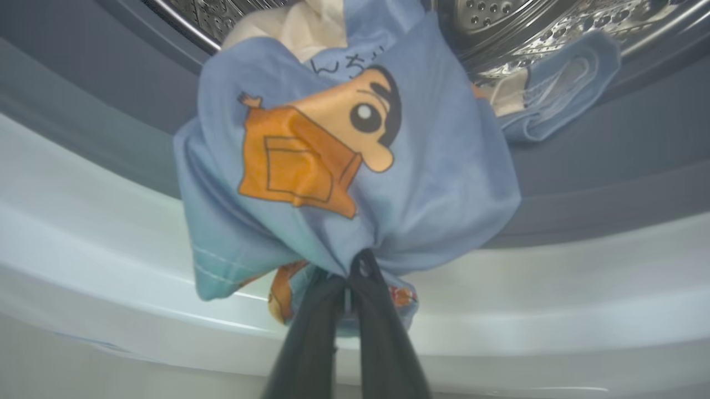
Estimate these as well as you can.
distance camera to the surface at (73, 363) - 29.7cm
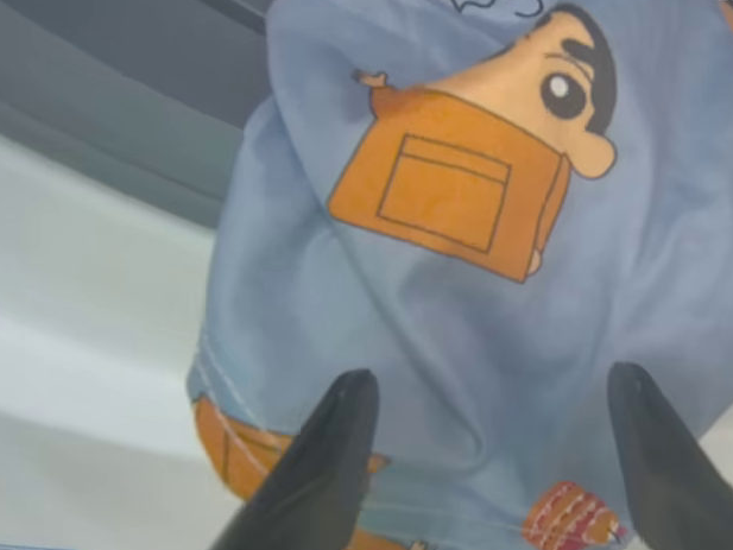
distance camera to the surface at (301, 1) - 9.9cm
